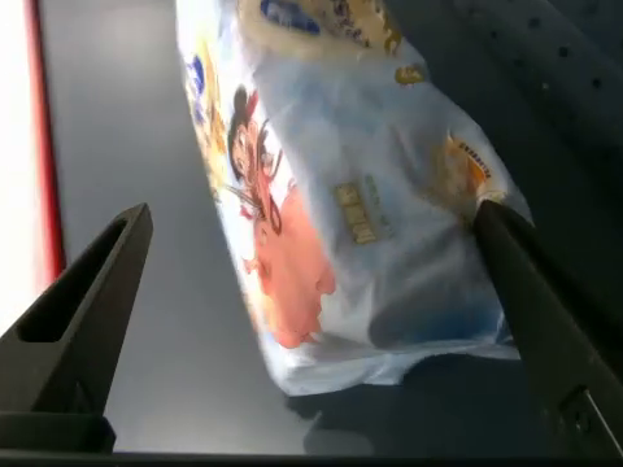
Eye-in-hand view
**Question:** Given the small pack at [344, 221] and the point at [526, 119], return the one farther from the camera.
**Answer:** The point at [526, 119]

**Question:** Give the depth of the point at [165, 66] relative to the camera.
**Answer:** 28.4 centimetres

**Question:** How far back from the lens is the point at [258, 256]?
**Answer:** 14.3 centimetres

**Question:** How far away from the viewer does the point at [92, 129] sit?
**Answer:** 26.7 centimetres

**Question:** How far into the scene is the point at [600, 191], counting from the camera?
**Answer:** 21.9 centimetres

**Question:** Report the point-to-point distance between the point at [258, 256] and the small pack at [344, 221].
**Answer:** 4.2 centimetres

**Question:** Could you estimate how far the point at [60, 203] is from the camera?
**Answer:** 24.8 centimetres

